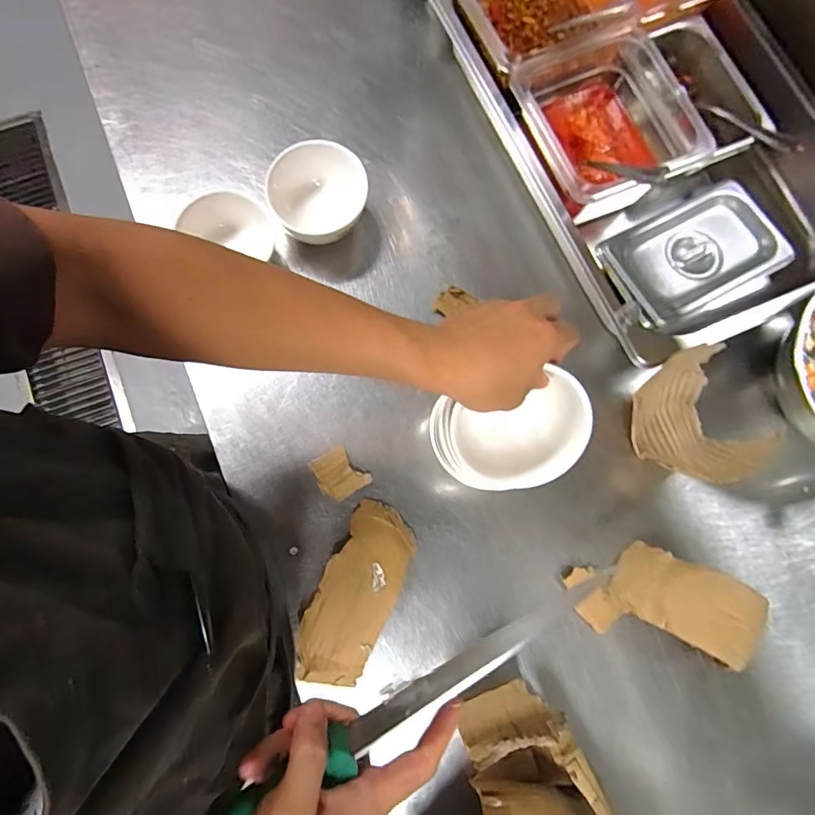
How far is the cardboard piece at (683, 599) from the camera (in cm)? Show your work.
Edge pixels: (585, 598), (755, 654)
Real size ≈ 17.1 cm
Size in pixels = sqrt((755 - 585)^2 + (654 - 598)^2) = 179 px
Focal length ≈ 480 px
Distance from the camera = focal length * real size / size in pixels = 480 * 17.1 / 179 = 45.9 cm
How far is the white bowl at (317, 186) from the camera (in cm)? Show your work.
Edge pixels: (316, 139), (316, 245)
Real size ≈ 12.1 cm
Size in pixels = 245 - 139 = 106 px
Distance from the camera = focal length * real size / size in pixels = 480 * 12.1 / 106 = 54.8 cm
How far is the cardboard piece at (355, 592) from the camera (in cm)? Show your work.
Edge pixels: (394, 509), (314, 683)
Real size ≈ 19.4 cm
Size in pixels = sqrt((394 - 314)^2 + (683 - 509)^2) = 192 px
Distance from the camera = focal length * real size / size in pixels = 480 * 19.4 / 192 = 48.5 cm
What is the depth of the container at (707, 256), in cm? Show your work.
Edge pixels: (620, 295), (768, 219)
Real size ≈ 18.1 cm
Size in pixels = sqrt((768 - 620)^2 + (295 - 219)^2) = 166 px
Distance from the camera = focal length * real size / size in pixels = 480 * 18.1 / 166 = 52.3 cm
